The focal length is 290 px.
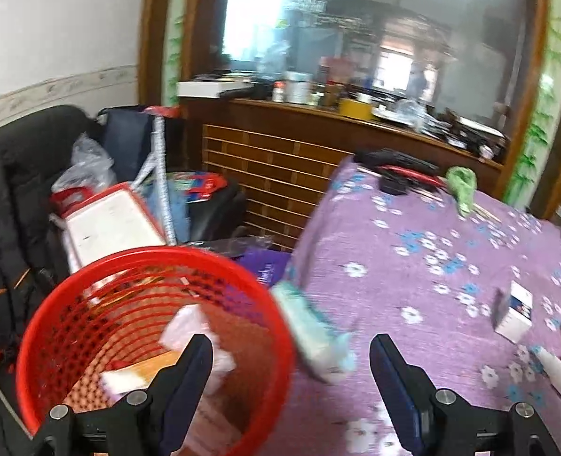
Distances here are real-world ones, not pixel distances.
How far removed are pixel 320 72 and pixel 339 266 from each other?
0.864 meters

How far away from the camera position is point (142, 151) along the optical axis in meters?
0.892

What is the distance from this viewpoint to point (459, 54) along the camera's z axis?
0.755 m

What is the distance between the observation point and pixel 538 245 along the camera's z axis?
0.481m

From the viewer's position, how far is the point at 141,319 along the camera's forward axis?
257 millimetres

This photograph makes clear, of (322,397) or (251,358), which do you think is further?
(251,358)

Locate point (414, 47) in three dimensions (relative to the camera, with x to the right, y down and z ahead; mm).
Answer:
(459, -662, 808)

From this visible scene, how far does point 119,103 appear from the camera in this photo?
4.043 feet

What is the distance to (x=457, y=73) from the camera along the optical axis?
2.600 feet

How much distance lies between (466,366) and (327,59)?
41.19 inches

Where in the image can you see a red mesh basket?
(30, 350)

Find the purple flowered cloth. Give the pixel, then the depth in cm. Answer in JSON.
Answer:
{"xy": [411, 280], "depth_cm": 32.0}

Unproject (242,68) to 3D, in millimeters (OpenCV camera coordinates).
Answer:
(-165, -683, 1098)

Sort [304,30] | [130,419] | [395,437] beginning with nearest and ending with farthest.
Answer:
1. [130,419]
2. [395,437]
3. [304,30]

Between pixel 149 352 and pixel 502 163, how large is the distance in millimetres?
1080

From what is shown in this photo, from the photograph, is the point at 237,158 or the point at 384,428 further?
the point at 237,158

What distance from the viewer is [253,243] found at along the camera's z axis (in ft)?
2.694

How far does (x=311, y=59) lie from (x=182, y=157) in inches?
25.54

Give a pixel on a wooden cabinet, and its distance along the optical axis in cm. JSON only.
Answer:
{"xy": [284, 157], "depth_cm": 98.0}

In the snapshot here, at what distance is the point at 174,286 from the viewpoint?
0.253 metres
